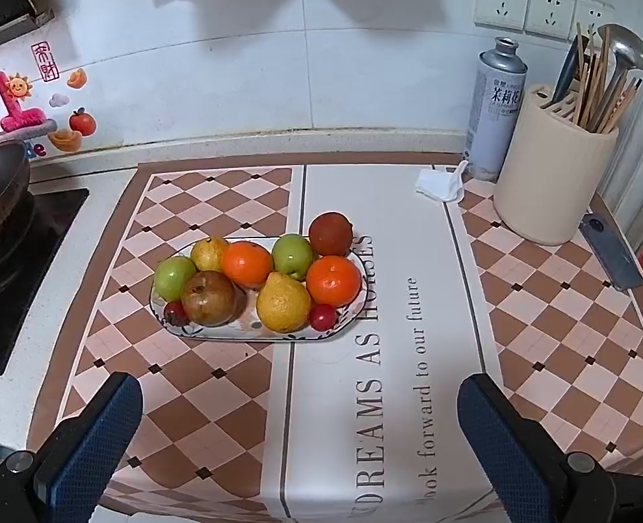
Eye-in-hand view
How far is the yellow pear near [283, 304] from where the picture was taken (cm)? Looks like 43.4cm.
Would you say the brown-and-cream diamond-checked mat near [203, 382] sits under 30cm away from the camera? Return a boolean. false
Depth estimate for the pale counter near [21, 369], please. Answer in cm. Looks like 44.1cm.
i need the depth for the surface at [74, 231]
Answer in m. I'd estimate 0.617m.
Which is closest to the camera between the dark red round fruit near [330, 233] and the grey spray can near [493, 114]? The dark red round fruit is in front.
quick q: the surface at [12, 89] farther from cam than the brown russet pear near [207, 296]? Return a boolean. true
